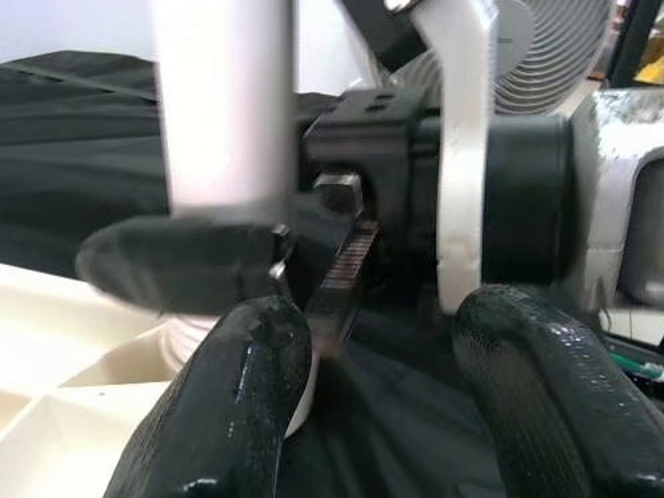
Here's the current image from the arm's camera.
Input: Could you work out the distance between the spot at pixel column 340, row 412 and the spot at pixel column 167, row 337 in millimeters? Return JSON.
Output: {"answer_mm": 82}
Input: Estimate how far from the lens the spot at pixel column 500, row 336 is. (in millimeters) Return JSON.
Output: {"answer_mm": 77}
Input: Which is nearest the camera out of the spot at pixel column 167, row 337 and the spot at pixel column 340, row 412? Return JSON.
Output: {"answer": "spot at pixel column 167, row 337"}
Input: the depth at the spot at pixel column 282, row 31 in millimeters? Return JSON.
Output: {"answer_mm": 147}
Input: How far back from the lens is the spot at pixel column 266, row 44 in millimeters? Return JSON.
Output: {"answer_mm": 145}
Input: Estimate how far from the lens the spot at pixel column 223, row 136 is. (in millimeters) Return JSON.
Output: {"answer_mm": 149}
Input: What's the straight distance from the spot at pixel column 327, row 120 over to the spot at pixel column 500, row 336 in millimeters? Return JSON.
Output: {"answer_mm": 88}
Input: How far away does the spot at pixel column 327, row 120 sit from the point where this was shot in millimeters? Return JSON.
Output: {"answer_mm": 147}
